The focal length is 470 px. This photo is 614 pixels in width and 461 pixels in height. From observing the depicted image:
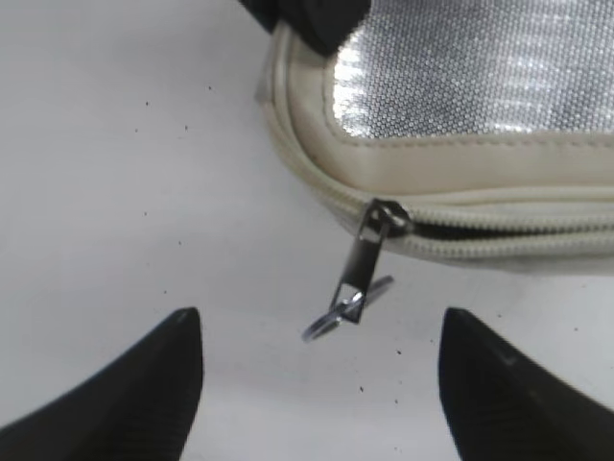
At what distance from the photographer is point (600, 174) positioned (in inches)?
4.34

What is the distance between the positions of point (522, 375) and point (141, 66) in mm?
285

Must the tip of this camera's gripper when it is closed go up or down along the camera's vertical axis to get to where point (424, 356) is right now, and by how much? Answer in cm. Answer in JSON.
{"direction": "down", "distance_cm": 3.8}

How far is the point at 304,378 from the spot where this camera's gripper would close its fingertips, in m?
0.147

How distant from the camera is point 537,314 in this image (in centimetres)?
22.2

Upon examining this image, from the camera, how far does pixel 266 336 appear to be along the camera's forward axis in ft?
0.868

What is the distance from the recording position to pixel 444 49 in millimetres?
126

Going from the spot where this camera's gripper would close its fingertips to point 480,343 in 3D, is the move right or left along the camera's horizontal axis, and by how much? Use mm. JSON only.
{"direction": "right", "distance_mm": 32}

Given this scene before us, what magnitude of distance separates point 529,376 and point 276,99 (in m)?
0.089

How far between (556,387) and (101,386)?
78mm

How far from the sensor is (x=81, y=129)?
31.0 centimetres

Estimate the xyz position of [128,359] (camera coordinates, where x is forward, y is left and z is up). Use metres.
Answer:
(0.091, 0.035, -0.027)

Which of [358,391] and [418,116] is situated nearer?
[418,116]

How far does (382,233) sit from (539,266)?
3.8 cm

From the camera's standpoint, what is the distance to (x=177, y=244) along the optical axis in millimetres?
285

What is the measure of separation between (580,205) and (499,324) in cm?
13.2

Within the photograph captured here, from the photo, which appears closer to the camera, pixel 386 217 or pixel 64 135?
pixel 386 217

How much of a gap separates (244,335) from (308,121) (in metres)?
0.171

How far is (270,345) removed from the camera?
264 millimetres

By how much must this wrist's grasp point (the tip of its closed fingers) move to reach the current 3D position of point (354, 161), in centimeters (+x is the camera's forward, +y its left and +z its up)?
(0.8, -1.0, 4.8)

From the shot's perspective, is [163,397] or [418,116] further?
[418,116]

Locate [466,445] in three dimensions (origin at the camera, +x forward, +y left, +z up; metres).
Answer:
(0.101, -0.033, -0.049)

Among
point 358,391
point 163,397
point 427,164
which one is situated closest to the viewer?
point 163,397

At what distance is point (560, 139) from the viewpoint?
0.114 m

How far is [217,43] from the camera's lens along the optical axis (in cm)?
28.2

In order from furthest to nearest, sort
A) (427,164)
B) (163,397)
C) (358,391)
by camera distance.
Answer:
(358,391) → (427,164) → (163,397)

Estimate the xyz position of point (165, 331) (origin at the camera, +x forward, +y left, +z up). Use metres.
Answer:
(0.102, 0.031, -0.025)
